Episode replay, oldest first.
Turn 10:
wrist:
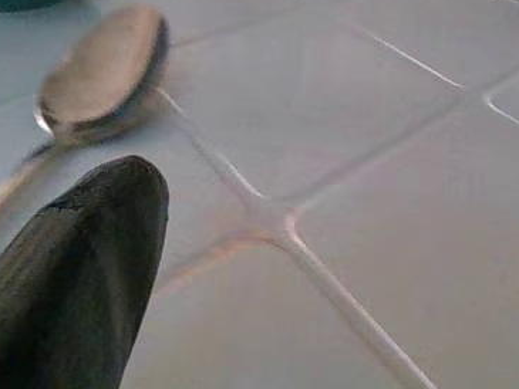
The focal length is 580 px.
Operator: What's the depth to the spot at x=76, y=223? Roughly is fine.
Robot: Somewhere near 8 cm.
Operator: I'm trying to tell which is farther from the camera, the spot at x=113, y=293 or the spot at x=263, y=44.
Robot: The spot at x=263, y=44 is further.
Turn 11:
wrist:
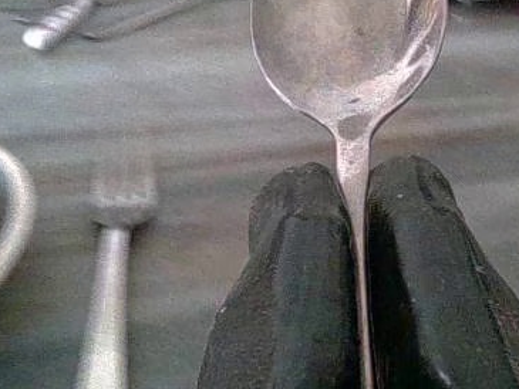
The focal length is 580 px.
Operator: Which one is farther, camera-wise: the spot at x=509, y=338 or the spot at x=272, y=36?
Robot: It's the spot at x=272, y=36.
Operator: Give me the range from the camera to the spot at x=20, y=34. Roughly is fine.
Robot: That's 38 cm.
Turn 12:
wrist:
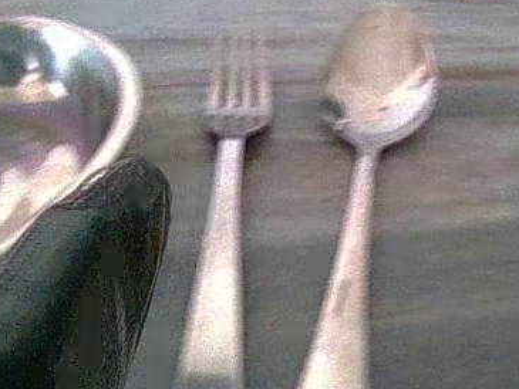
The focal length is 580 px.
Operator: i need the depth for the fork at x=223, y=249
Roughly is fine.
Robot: 15 cm.
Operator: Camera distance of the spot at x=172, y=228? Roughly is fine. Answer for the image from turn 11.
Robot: Depth: 22 cm.
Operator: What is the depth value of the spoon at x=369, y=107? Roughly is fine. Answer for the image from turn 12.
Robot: Looks like 18 cm.
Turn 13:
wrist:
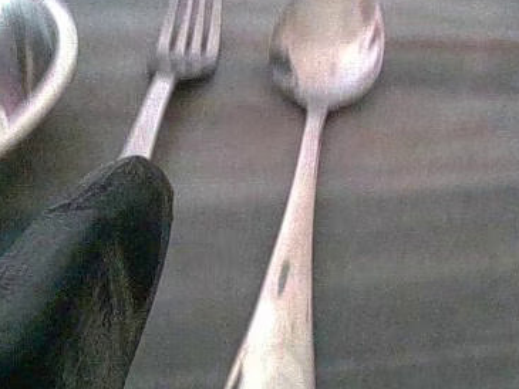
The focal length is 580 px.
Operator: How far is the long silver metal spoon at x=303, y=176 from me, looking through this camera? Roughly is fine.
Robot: 15 cm from the camera.
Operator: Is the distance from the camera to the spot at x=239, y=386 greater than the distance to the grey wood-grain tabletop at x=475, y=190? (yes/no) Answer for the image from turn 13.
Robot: no
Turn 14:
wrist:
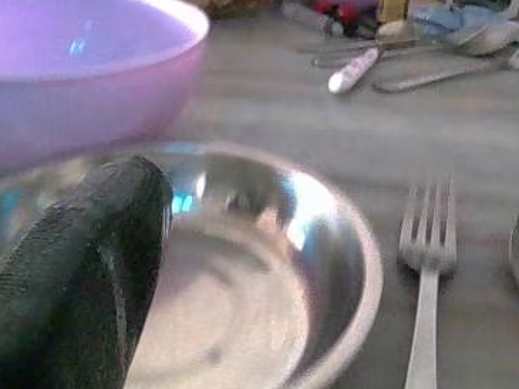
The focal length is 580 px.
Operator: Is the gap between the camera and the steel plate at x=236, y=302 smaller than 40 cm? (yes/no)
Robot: yes
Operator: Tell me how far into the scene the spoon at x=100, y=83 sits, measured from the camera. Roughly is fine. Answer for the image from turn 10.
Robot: Somewhere near 21 cm.
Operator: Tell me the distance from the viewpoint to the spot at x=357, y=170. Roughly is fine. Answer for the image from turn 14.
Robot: Around 29 cm.
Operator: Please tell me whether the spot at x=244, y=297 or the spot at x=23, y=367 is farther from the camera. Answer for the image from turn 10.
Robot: That would be the spot at x=244, y=297.
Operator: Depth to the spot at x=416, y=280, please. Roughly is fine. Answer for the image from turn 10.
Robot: The depth is 15 cm.
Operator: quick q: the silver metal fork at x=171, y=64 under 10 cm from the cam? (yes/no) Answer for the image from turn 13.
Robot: no
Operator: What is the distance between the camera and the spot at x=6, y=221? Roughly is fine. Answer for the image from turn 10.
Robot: Around 16 cm.
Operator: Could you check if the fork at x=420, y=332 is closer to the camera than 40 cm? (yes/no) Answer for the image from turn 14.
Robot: yes
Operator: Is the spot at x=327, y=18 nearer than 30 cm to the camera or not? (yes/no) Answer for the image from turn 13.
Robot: yes
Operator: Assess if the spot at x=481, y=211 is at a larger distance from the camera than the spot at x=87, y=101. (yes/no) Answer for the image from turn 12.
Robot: no
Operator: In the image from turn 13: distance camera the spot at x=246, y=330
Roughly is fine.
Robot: Roughly 12 cm.
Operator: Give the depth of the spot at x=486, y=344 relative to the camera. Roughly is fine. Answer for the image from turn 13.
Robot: Around 12 cm.
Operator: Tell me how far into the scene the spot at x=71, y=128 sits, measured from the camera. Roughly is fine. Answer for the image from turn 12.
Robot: Around 18 cm.
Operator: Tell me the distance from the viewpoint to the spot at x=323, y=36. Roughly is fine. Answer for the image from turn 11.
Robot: It's about 12 cm away.
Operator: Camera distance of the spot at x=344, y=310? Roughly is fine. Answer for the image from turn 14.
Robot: Approximately 17 cm.
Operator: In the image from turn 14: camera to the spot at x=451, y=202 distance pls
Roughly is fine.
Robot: The spot at x=451, y=202 sits about 26 cm away.
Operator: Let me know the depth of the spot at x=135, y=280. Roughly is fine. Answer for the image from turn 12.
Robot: Depth: 9 cm.
